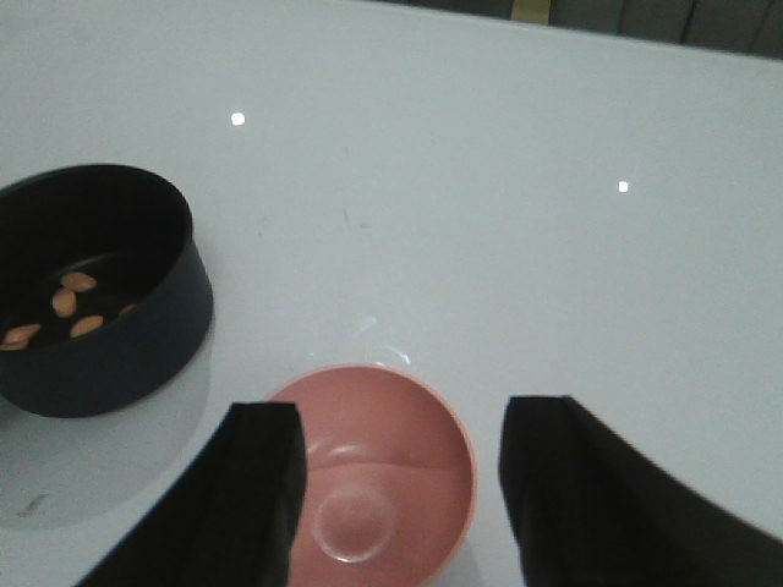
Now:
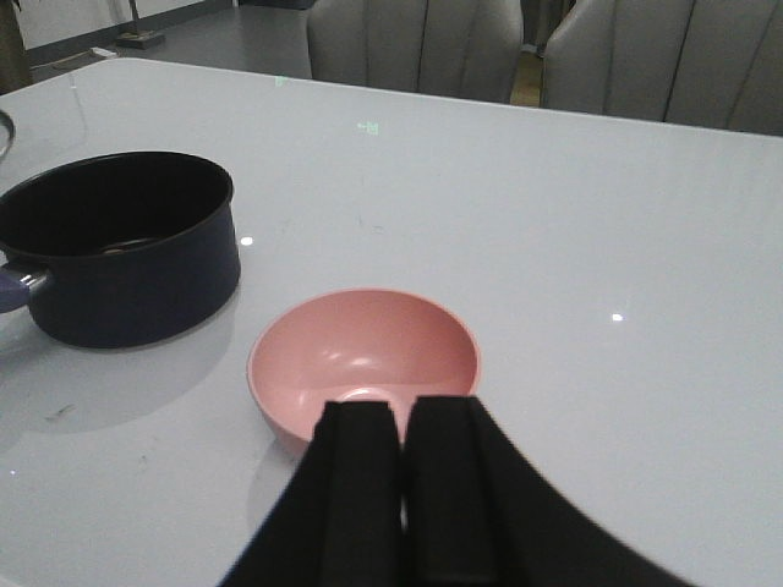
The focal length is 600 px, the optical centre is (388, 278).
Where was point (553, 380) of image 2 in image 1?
hidden
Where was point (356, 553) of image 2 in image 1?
on the gripper
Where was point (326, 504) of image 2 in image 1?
on the gripper
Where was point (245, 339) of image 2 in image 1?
[222, 396]
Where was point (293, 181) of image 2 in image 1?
[268, 156]
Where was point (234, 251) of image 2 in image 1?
[203, 284]
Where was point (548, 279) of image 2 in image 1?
[553, 298]
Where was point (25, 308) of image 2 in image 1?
out of view
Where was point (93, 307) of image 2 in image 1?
[49, 391]
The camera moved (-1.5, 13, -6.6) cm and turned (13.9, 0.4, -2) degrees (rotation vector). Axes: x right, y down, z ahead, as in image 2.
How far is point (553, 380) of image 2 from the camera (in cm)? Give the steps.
Same point in image 1: hidden, so can't triangulate
Estimated depth ≈ 41.5 cm
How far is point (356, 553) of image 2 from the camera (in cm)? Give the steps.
Same point in image 1: it moves with the camera, so can't triangulate
Estimated depth ≈ 7.5 cm
